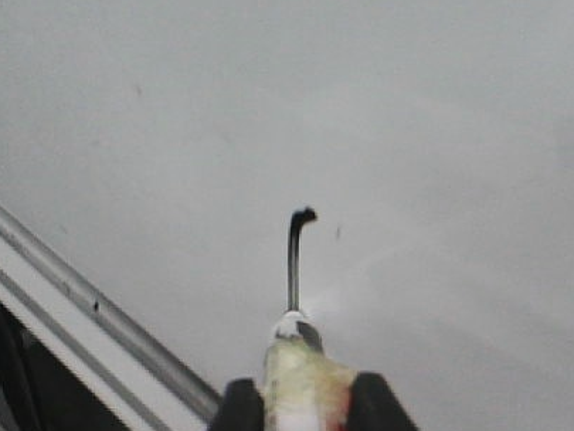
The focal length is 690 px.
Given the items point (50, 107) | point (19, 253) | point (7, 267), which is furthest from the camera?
point (7, 267)

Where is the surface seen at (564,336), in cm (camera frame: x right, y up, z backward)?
(5.4, -2.4, -13.3)

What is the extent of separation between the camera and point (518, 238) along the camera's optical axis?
13.0 cm

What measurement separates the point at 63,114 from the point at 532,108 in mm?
172

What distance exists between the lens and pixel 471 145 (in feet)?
0.42

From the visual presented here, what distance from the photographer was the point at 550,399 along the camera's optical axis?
14.3 cm

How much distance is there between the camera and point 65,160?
0.26 meters

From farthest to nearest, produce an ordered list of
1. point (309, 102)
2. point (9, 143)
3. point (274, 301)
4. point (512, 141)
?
1. point (9, 143)
2. point (274, 301)
3. point (309, 102)
4. point (512, 141)

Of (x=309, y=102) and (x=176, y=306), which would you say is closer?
(x=309, y=102)

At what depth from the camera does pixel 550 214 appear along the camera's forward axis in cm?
12.3

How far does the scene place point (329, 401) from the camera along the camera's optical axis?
0.12 metres

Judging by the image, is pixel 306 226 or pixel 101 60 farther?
pixel 101 60

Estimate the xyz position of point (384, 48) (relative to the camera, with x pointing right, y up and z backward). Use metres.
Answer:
(0.019, 0.032, -0.133)

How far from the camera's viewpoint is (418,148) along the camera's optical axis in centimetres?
13.8

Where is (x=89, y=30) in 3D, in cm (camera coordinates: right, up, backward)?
(-5.6, 5.3, -20.5)

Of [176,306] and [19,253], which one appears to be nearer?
[176,306]

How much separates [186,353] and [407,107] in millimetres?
161

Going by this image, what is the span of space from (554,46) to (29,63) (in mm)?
187

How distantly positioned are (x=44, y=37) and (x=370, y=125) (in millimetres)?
130

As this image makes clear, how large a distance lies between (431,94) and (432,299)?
4.8cm

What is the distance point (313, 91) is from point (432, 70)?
0.03m

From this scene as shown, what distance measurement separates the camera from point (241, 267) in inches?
8.10

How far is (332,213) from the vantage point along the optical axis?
16.5cm
